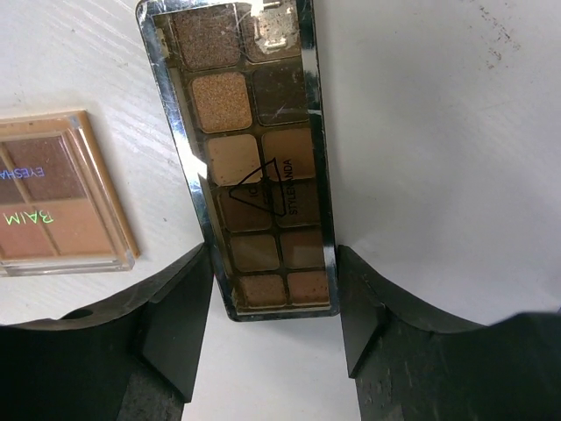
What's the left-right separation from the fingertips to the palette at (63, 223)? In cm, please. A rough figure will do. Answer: left by 9
